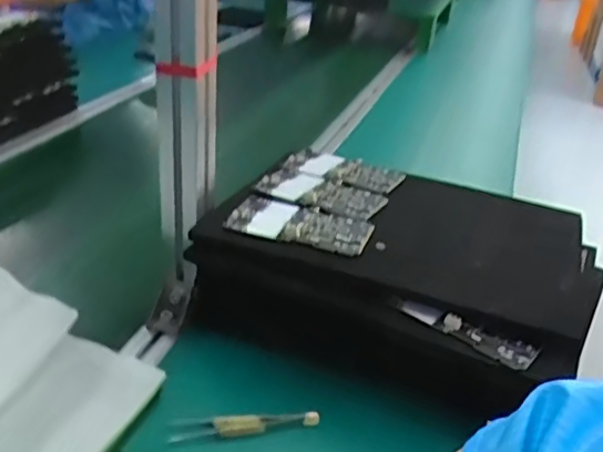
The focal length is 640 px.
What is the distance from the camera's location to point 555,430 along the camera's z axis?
325 mm

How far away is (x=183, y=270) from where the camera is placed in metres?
0.630

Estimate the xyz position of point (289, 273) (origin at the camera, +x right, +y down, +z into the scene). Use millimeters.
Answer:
(-10, 40, 546)

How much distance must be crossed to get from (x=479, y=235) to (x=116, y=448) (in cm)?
42.7

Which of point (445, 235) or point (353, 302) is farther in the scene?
point (445, 235)

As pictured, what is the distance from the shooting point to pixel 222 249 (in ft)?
1.835

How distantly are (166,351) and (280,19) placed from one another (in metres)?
1.030

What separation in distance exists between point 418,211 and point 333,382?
0.740ft

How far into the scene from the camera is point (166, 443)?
0.513 metres

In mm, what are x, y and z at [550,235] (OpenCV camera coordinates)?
(262, 10, 674)

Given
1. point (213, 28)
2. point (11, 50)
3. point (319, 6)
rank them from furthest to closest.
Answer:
1. point (319, 6)
2. point (11, 50)
3. point (213, 28)

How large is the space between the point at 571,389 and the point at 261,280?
289 millimetres

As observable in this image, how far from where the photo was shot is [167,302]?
645 mm

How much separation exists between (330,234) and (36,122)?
2.059 ft

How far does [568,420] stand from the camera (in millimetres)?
326

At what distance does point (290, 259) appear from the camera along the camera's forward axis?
54.7 centimetres

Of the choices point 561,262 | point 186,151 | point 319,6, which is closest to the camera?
point 186,151

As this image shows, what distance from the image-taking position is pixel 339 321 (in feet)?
1.826

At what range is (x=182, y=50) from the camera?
497mm

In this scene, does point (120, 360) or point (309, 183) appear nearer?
point (120, 360)

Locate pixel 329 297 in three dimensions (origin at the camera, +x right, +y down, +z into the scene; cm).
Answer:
(2.4, 6.1, 54.3)

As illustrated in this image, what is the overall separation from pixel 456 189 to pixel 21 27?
650mm
